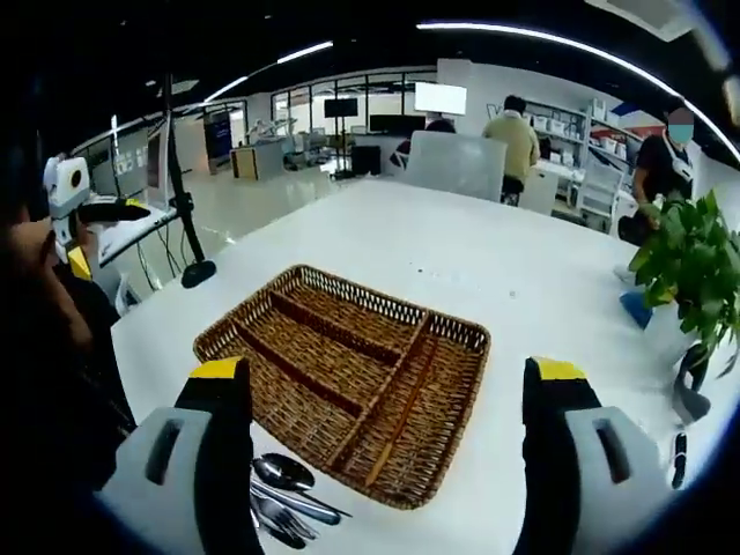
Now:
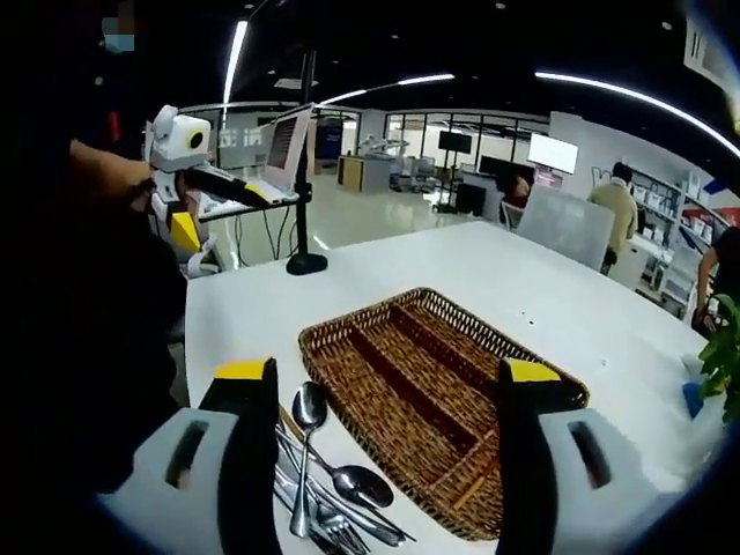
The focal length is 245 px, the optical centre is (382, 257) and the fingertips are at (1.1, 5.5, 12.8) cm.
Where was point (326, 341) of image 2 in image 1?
[221, 343]
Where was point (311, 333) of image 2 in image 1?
[203, 340]
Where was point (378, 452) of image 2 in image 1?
[285, 436]
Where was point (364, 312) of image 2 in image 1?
[244, 306]
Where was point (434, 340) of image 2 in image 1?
[310, 316]
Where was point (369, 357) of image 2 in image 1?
[258, 348]
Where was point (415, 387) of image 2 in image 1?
[294, 367]
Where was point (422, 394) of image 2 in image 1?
[301, 373]
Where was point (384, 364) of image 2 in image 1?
[268, 352]
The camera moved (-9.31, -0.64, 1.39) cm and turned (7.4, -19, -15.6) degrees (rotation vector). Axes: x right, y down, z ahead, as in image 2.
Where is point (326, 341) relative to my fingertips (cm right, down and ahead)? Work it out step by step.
In image 1: (221, 343)
Lens distortion: too large to triangulate
Depth ≈ 34.8 cm
Right of the camera ≈ -8.5 cm
Down from the camera ≈ 12.7 cm
Offset = (right, down, depth) - fingertips = (-8.5, 12.7, 34.8) - (1.1, 5.5, 12.8) = (-9.6, 7.2, 22.0) cm
Would the fingertips close on that exact spot? no
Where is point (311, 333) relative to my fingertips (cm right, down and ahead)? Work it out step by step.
In image 1: (203, 340)
Lens distortion: too large to triangulate
Depth ≈ 31.8 cm
Right of the camera ≈ -9.9 cm
Down from the camera ≈ 10.5 cm
Offset = (right, down, depth) - fingertips = (-9.9, 10.5, 31.8) - (1.1, 5.5, 12.8) = (-11.0, 5.0, 19.0) cm
Would the fingertips close on that exact spot? no
